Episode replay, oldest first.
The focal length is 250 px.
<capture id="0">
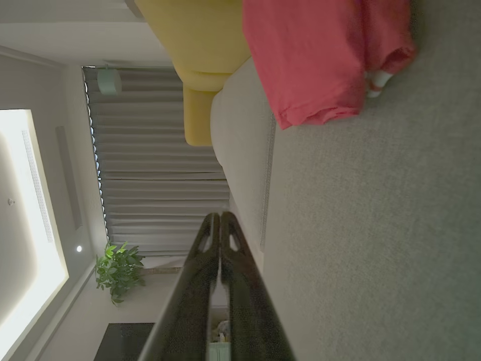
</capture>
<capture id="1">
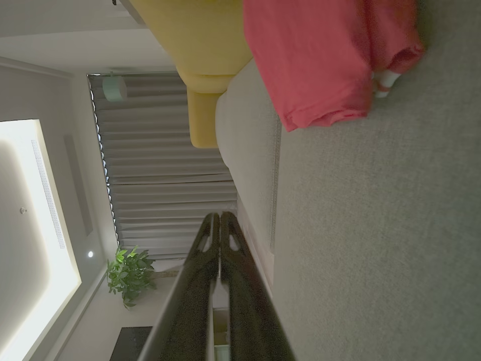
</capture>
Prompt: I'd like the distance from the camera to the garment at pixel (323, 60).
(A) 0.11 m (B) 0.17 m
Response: (B) 0.17 m

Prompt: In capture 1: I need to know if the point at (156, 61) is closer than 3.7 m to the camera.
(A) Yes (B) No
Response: (A) Yes

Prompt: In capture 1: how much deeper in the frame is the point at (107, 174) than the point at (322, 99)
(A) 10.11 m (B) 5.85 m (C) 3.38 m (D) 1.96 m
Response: (C) 3.38 m

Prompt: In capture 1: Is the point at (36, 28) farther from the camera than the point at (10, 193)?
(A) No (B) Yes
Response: (A) No

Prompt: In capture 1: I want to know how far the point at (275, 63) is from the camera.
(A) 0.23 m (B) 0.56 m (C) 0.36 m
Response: (A) 0.23 m

